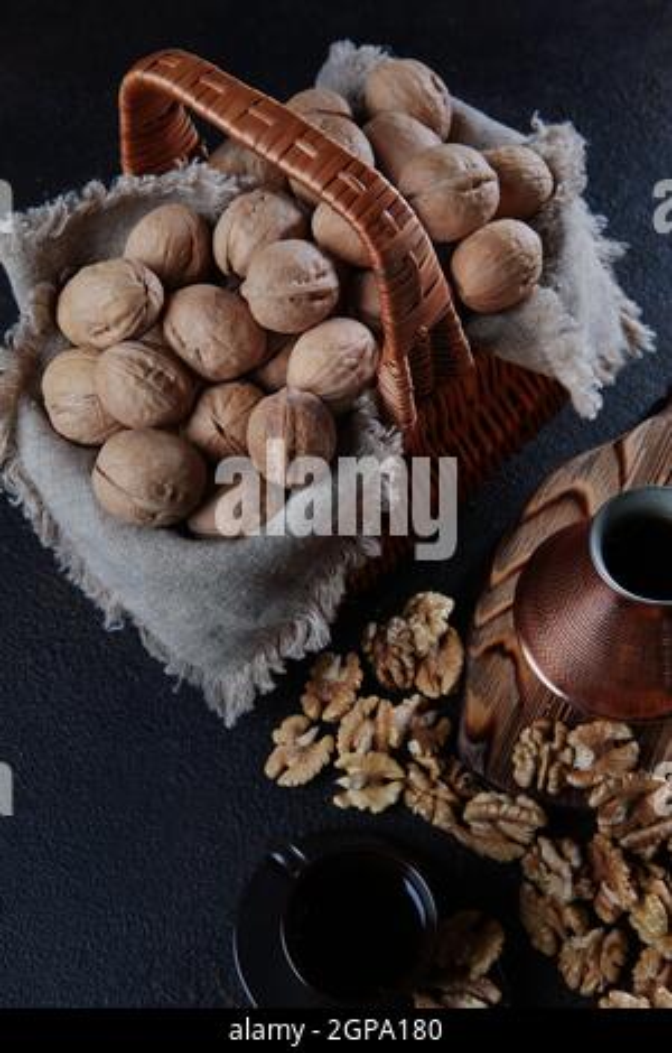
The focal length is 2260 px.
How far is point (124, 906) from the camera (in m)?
0.854
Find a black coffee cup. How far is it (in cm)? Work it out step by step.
Location: (357, 924)
Opposite edges: (294, 845), (393, 1000)
Apparent size = √((393 - 294)² + (1000 - 845)²) = 184 px
Actual size ≈ 6.4 cm
Depth = focal length · actual size / apparent size = 2260 · 6.4 / 184 = 78.6 cm
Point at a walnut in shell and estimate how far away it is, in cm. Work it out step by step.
Location: (148, 478)
Opposite edges: (95, 471), (204, 485)
Apparent size = √((204 - 95)² + (485 - 471)²) = 110 px
Actual size ≈ 4.1 cm
Depth = focal length · actual size / apparent size = 2260 · 4.1 / 110 = 84.2 cm
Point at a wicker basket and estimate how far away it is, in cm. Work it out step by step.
Location: (397, 252)
Opposite edges: (164, 54), (514, 449)
Apparent size = √((514 - 164)² + (449 - 54)²) = 528 px
Actual size ≈ 19.3 cm
Depth = focal length · actual size / apparent size = 2260 · 19.3 / 528 = 82.6 cm
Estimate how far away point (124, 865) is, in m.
0.862
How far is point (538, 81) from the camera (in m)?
1.054
